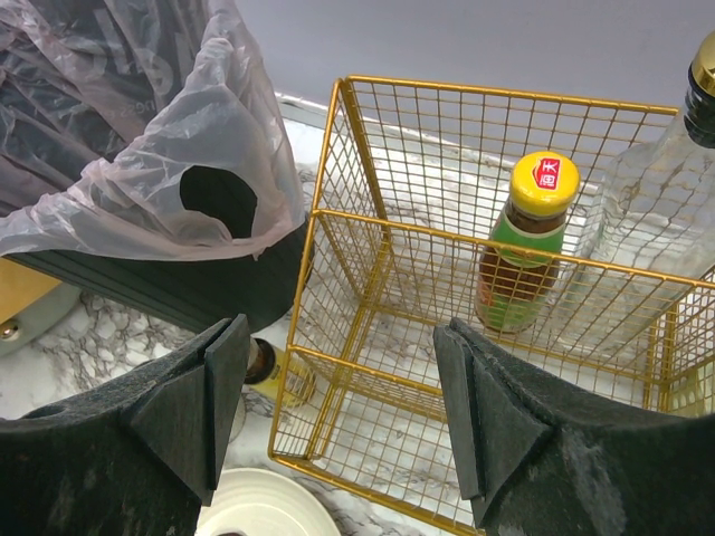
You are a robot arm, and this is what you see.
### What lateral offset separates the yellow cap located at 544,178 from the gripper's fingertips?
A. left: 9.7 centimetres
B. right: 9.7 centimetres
B

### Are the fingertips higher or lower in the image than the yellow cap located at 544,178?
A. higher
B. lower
B

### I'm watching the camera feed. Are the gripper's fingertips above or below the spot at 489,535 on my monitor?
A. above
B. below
A

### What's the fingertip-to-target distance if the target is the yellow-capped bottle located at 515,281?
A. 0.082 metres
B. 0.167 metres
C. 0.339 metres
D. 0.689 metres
B

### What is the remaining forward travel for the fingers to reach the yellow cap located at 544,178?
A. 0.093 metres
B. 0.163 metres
A

